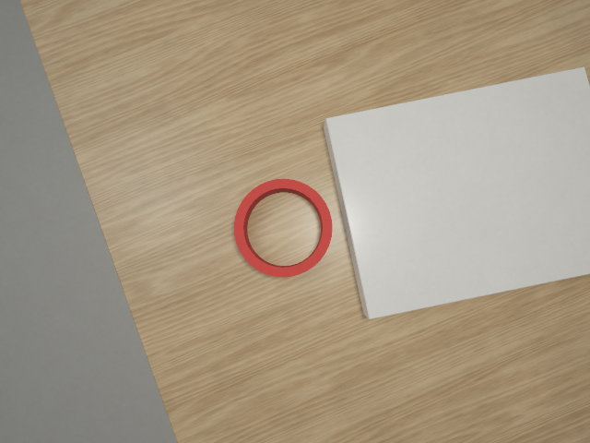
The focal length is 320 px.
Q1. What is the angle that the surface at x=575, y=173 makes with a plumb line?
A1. about 90°

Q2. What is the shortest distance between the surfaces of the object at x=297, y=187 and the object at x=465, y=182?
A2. about 1.5 cm

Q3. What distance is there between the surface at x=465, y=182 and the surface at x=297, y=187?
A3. about 16.1 cm

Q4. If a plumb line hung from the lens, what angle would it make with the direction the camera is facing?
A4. about 4°

